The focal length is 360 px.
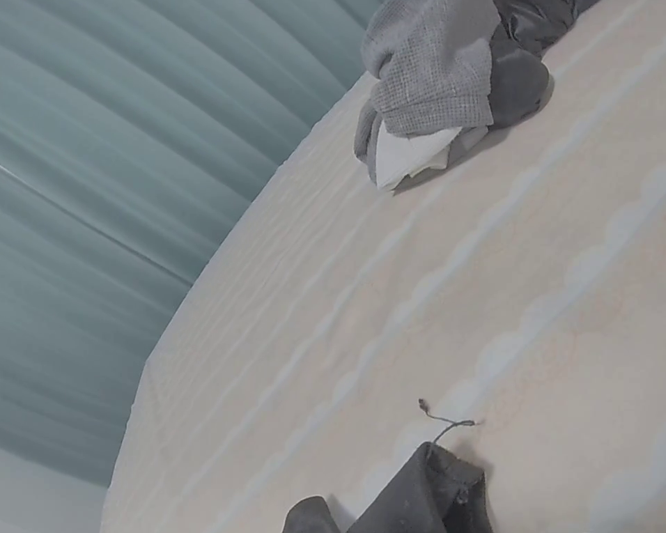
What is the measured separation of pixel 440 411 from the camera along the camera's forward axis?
0.495ft

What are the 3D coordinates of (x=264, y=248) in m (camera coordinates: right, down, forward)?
(-0.118, -0.033, 0.644)

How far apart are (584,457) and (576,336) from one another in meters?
0.049

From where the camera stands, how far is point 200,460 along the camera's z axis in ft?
1.155

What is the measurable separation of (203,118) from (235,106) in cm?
12.2

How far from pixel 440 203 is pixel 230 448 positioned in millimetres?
281

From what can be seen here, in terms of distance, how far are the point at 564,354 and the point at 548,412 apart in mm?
25

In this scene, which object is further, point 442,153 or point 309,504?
point 442,153

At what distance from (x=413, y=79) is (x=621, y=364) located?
0.760ft

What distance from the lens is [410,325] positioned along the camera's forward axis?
0.678ft

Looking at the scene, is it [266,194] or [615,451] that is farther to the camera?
[266,194]

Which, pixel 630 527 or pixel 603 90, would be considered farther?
pixel 603 90

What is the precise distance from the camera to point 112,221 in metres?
1.417

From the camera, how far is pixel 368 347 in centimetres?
22.6

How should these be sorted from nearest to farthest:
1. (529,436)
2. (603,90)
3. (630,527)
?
(630,527)
(529,436)
(603,90)

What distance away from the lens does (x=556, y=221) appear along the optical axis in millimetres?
166

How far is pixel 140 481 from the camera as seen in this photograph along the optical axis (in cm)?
54.6

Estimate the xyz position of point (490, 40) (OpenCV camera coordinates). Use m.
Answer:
(0.115, -0.188, 0.261)

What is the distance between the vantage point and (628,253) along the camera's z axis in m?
0.123

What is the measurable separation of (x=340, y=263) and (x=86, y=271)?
61.13 inches

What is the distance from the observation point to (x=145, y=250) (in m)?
1.483

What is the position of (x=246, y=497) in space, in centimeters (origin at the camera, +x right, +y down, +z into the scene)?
(-7.4, 17.1, 24.0)

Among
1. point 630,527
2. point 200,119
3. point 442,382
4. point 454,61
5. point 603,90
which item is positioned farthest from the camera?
point 200,119
